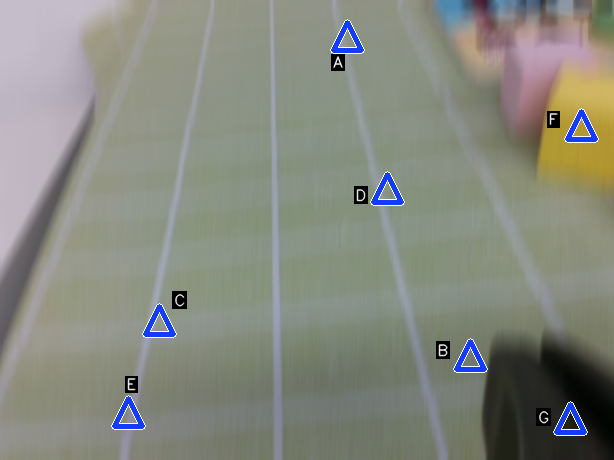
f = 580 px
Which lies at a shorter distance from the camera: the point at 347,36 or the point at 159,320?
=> point at 159,320
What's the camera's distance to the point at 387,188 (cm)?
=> 26.4
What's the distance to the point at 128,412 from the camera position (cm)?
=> 18.6
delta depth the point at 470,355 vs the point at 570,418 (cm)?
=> 10.5
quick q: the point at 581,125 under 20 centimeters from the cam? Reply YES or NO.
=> NO
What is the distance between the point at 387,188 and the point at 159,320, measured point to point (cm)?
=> 11.5
